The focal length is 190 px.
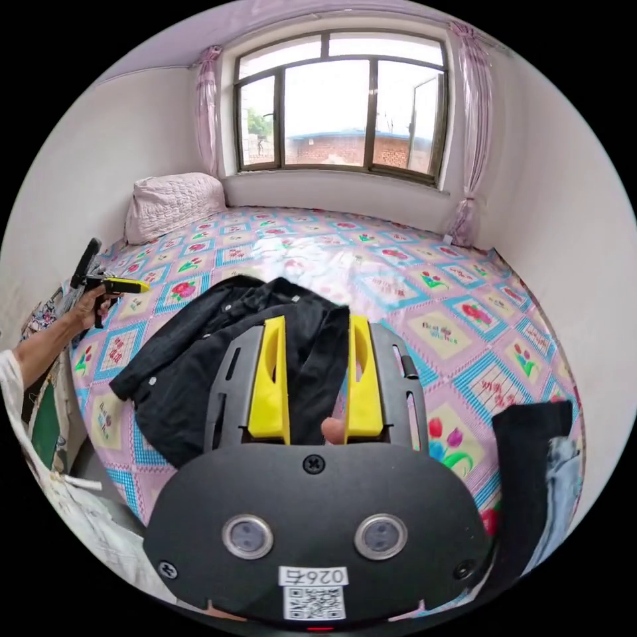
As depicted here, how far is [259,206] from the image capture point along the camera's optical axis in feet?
5.728

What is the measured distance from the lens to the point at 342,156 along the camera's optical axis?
1304 millimetres

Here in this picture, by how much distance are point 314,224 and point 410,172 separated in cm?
100.1

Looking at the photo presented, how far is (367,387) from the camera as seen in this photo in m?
0.073

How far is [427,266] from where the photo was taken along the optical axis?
33.67 inches

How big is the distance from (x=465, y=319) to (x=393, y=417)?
0.727m

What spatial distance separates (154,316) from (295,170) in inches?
64.78

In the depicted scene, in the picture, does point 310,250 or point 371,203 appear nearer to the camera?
point 310,250

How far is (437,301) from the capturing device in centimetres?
63.8

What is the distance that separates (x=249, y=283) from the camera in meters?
0.621

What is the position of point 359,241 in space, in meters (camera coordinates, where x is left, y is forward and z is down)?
(-0.241, 1.024, -0.486)

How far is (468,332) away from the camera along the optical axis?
522 millimetres

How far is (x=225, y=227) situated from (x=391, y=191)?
1366mm

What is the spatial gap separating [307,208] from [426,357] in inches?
67.65

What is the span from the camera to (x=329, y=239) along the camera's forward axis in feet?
3.314

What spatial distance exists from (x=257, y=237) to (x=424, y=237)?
1224mm

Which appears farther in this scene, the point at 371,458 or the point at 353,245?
the point at 353,245

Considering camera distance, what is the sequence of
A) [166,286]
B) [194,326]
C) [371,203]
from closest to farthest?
[194,326] < [166,286] < [371,203]

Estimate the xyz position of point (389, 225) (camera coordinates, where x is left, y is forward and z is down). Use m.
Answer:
(-0.583, 1.351, -0.809)

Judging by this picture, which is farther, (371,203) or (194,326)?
(371,203)

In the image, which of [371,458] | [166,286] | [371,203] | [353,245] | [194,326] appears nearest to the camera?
[371,458]

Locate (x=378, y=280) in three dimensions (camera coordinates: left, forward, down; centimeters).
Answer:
(-24.0, 72.0, -17.5)

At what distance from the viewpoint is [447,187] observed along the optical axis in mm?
1001
